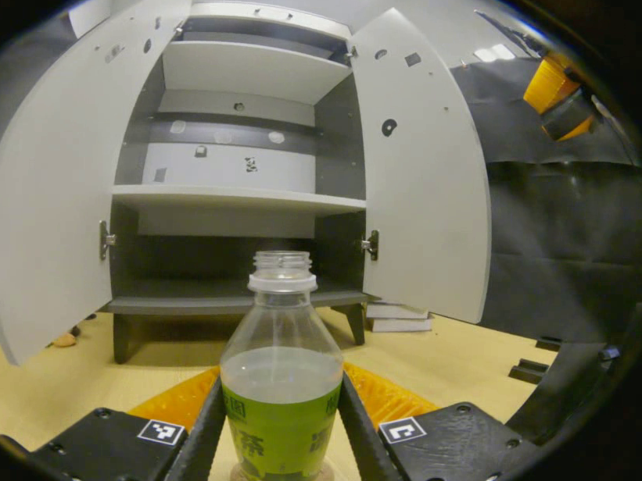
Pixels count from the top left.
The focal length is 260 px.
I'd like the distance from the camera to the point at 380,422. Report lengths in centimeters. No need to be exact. 7
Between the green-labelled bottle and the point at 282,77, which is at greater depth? point at 282,77
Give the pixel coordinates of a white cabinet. 246,173
